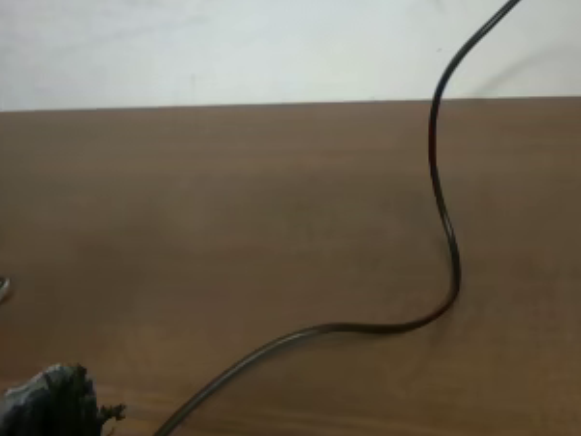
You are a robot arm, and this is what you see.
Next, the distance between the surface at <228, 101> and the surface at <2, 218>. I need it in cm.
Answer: 24.7 centimeters
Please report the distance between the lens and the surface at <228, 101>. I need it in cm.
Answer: 69.1 centimeters
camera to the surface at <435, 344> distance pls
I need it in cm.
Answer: 34.0 centimeters
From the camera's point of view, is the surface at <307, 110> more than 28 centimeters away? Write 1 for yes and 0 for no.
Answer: 1
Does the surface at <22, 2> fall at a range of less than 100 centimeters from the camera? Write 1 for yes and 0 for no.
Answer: 1
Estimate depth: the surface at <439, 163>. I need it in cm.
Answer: 50.4 centimeters
